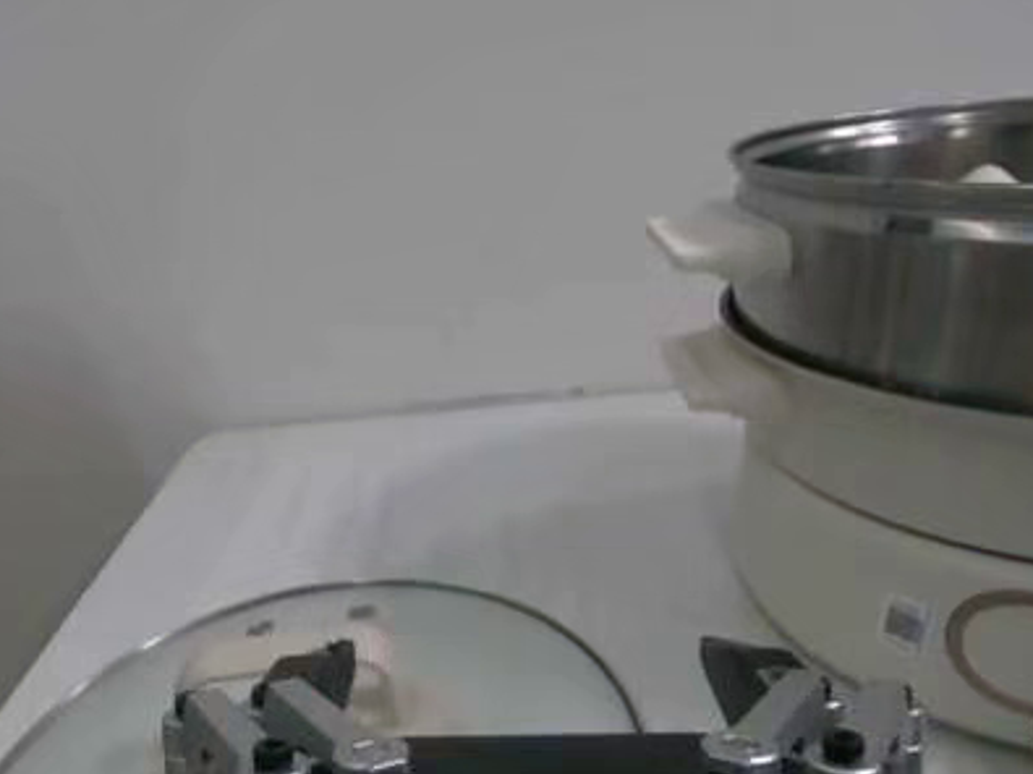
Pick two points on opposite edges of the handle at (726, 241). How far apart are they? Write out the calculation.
Actual span ≈ 5.3 cm
Opposite edges: (655, 241), (788, 241)
Apparent span = 788 − 655 = 133 px
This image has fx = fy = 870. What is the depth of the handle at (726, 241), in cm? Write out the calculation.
Depth = focal length × actual span / apparent span = 870 × 5.3 / 133 = 34.7 cm
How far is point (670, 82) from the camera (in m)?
0.63
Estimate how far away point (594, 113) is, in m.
0.64
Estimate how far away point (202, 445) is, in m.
0.72
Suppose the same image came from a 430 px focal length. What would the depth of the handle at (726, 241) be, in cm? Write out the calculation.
Depth = focal length × actual span / apparent span = 430 × 5.3 / 133 = 17.1 cm
